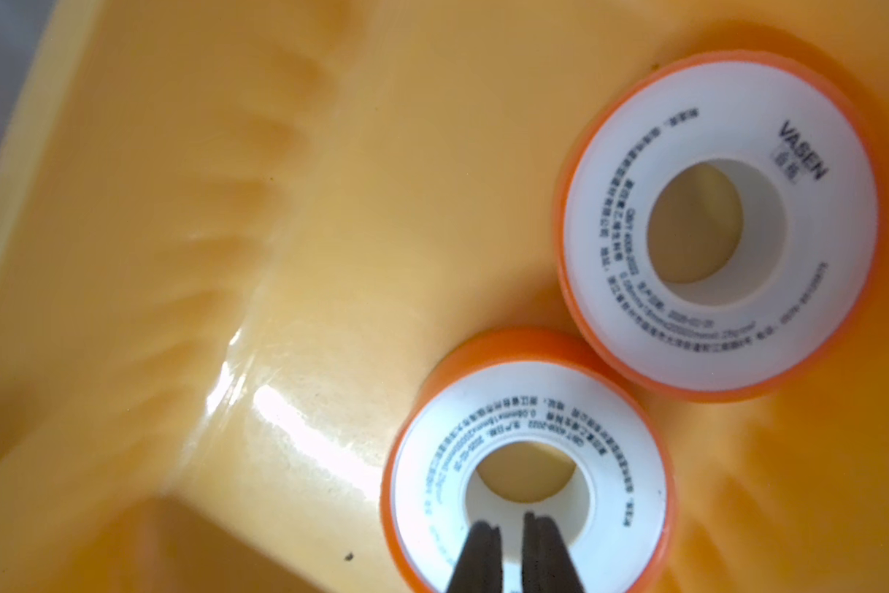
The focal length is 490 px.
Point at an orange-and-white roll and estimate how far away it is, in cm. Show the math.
Position in the image: (520, 385)
Edge pixels: (401, 429), (667, 541)
Apparent size = √((667 - 401)² + (541 - 429)²) = 289 px
Physical size ≈ 7.0 cm
Distance from the camera = focal length × physical size / apparent size = 490 × 7.0 / 289 = 11.9 cm
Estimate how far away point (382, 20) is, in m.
0.129
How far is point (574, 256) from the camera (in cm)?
11.3
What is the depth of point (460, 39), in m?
0.130
